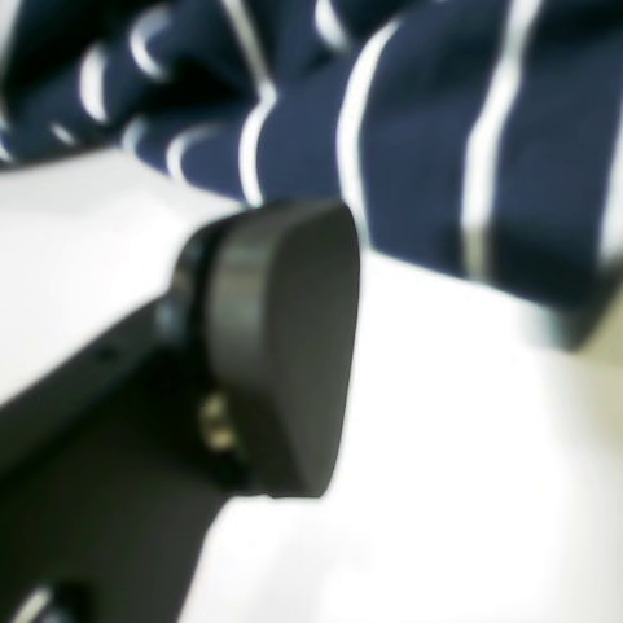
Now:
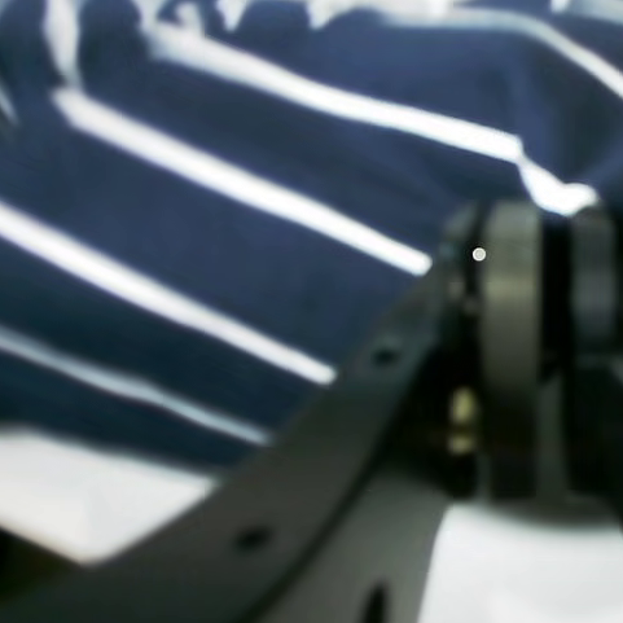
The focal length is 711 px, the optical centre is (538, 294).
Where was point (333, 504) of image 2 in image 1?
on the gripper
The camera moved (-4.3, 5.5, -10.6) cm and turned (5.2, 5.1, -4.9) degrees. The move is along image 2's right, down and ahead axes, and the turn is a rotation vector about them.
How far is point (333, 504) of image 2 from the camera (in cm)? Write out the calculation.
Same point in image 1: it moves with the camera, so can't triangulate
Depth by eye: about 6.2 cm
